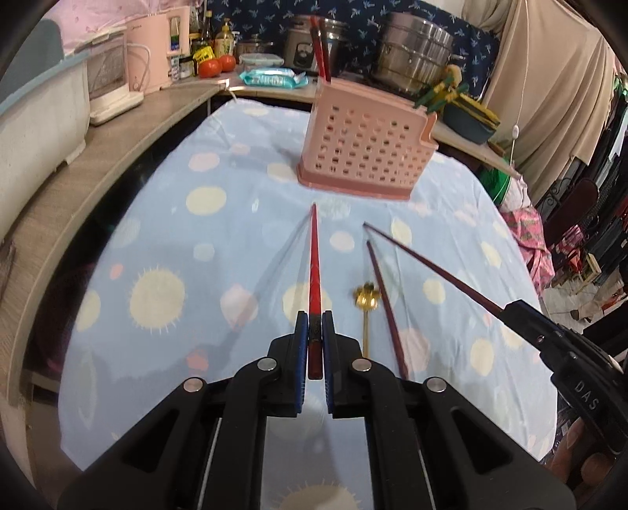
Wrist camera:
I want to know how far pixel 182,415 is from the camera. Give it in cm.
4.7
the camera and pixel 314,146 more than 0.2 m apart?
yep
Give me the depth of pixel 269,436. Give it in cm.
14.7
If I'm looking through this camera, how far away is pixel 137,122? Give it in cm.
30.7
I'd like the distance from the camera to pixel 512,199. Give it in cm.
77.6
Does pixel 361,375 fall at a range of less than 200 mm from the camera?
yep
